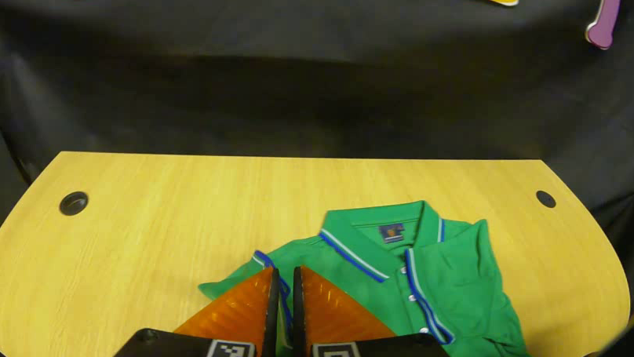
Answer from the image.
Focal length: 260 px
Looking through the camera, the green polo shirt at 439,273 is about 9.3 in away.
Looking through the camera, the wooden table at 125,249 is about 7.8 in away.
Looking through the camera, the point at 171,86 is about 10.1 in away.
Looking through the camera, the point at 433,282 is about 8.9 in away.
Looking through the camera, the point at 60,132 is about 9.8 in away.
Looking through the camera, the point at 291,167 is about 14.0 in away.
